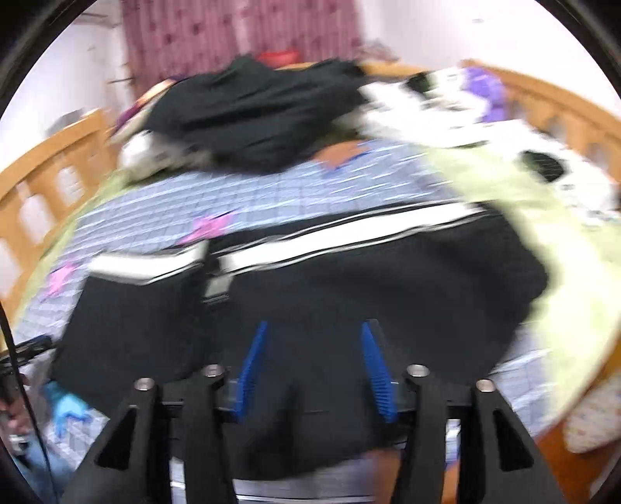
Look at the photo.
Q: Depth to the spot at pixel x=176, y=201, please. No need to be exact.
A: about 454 mm
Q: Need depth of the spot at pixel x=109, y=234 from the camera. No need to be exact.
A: about 410 mm
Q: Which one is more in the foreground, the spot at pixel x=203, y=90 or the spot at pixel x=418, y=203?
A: the spot at pixel x=418, y=203
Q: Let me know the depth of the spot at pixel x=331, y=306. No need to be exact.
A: about 219 mm
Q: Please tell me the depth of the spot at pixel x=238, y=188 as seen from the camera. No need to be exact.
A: about 447 mm
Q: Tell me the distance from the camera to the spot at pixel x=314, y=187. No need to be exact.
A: about 421 mm
